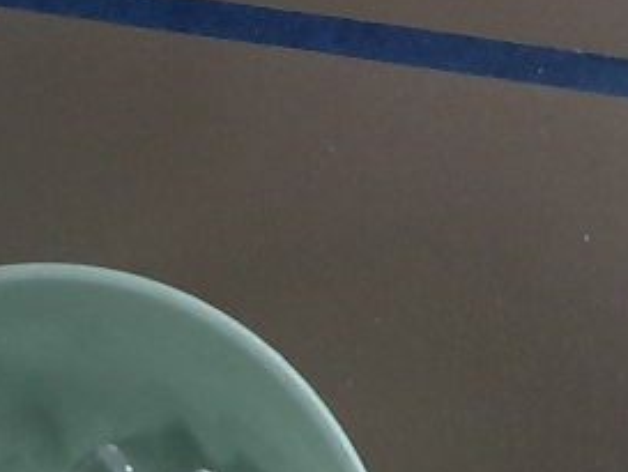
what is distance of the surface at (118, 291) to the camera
About 197 millimetres
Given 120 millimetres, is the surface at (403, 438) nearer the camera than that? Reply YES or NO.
NO
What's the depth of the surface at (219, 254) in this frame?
About 253 millimetres
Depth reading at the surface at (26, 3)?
About 272 millimetres
